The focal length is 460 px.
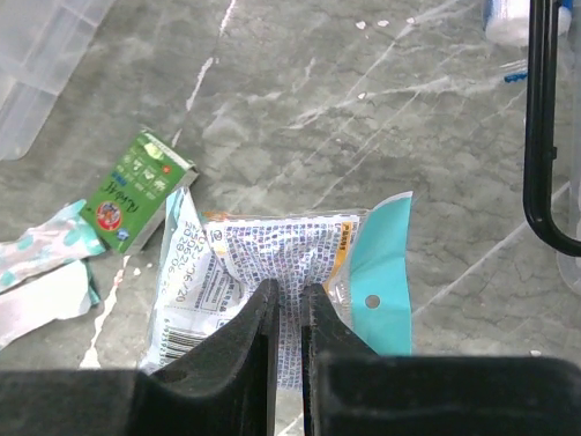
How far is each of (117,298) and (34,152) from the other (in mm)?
101

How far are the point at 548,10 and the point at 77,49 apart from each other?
0.242 m

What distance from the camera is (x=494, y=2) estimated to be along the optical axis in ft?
0.627

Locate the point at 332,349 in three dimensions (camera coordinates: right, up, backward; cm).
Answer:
(0.8, -2.5, -8.6)

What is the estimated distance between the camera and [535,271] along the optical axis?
0.205 metres

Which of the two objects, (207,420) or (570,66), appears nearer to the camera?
(207,420)

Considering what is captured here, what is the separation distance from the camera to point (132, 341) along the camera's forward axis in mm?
256

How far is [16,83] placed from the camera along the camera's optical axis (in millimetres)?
277

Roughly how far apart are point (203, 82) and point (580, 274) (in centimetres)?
21.0

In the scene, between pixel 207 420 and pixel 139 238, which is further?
pixel 139 238

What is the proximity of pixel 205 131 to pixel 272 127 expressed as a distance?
3.7 centimetres

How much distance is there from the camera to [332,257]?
14.2 cm

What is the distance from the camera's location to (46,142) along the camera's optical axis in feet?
0.893

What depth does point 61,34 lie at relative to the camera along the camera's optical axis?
0.271 meters

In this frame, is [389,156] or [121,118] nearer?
[389,156]

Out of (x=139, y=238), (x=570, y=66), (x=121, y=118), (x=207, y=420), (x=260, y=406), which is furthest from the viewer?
(x=121, y=118)

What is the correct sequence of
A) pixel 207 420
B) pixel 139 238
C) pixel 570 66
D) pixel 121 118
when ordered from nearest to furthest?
pixel 207 420
pixel 570 66
pixel 139 238
pixel 121 118

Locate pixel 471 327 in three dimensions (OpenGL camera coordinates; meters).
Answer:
(0.087, -0.053, -0.211)

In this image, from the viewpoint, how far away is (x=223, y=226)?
14.2 centimetres

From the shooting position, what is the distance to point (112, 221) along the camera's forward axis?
0.775 feet

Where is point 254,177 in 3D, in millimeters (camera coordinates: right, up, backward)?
(-18, 21, -240)

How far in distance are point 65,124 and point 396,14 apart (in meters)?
0.193
